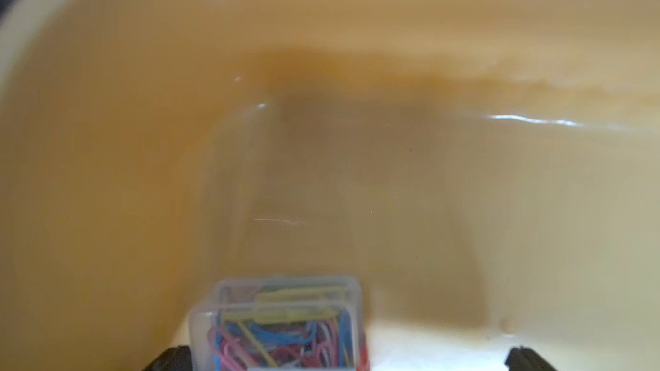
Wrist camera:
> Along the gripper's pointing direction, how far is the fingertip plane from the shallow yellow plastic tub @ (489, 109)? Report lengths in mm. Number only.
40
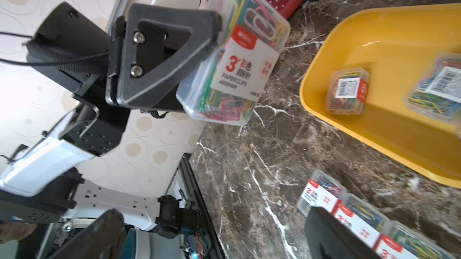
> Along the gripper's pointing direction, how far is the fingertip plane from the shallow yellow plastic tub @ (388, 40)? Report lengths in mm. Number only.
254
